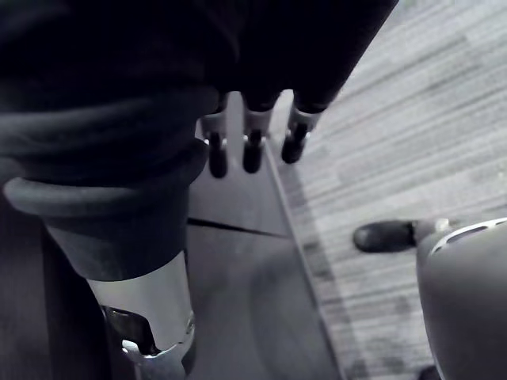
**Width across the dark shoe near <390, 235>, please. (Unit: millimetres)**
I'd say 64 millimetres.

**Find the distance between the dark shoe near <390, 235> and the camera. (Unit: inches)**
The dark shoe near <390, 235> sits about 20.2 inches away.

